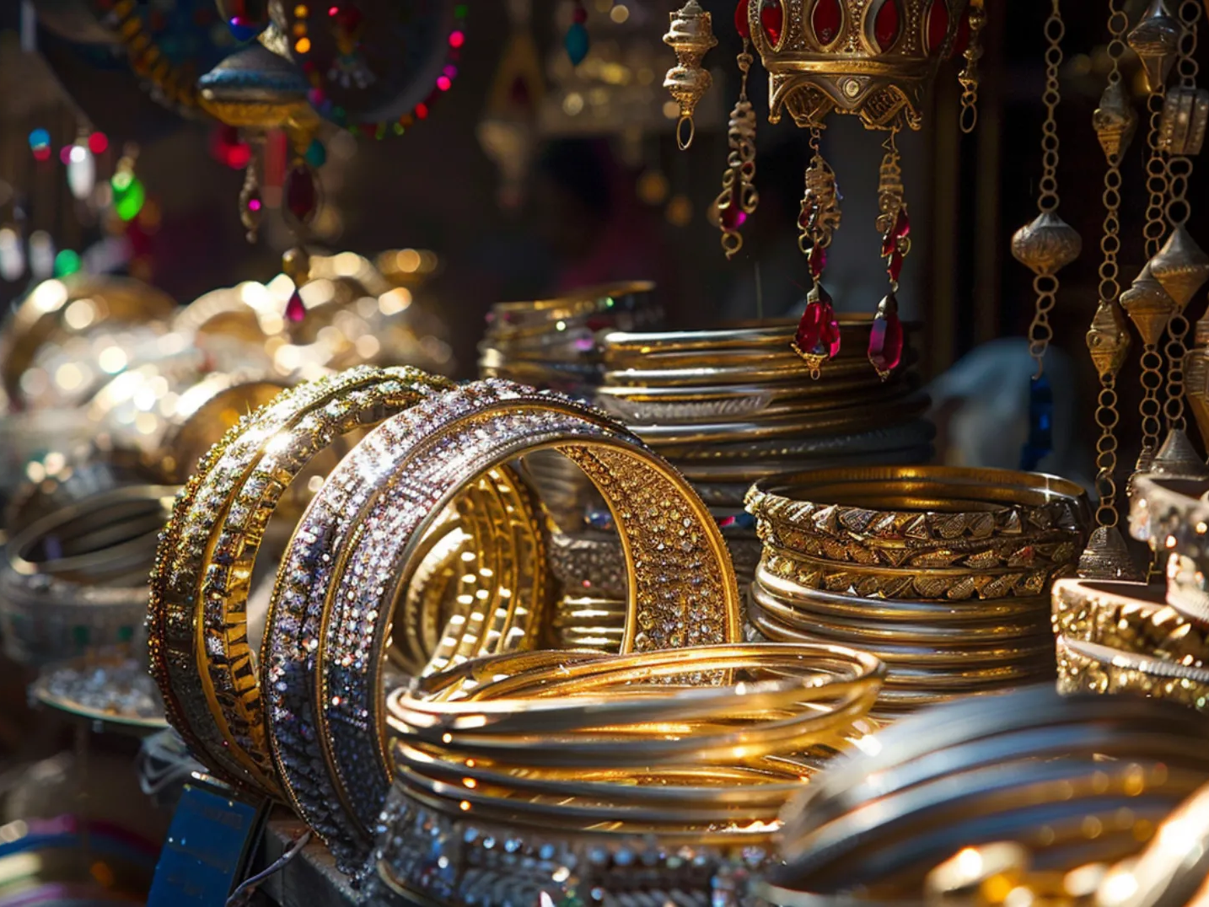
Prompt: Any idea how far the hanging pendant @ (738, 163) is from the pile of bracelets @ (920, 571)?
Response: 4.0 in

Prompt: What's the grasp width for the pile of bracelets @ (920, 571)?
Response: 2.5 in

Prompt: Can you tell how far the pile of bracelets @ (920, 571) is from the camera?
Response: 19.6 in

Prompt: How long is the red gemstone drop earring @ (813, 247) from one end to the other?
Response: 2.1 in

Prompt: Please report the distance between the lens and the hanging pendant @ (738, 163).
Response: 21.0 in

